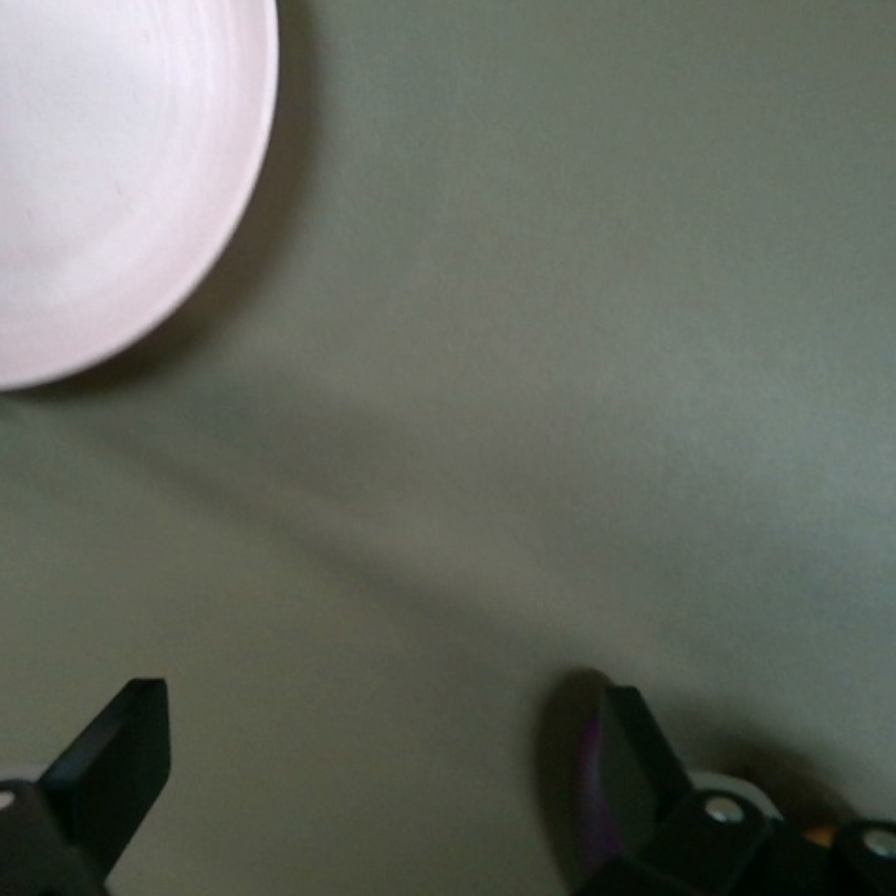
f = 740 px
From the wrist cam's viewpoint, getting the tool on the pink plate at pixel column 68, row 180 means going up.
Measured sideways from the fingers, the position of the pink plate at pixel column 68, row 180 is 104 millimeters to the left.
The along-axis distance from the fingertips to the pink plate at pixel column 68, row 180 works out to 78 millimeters.
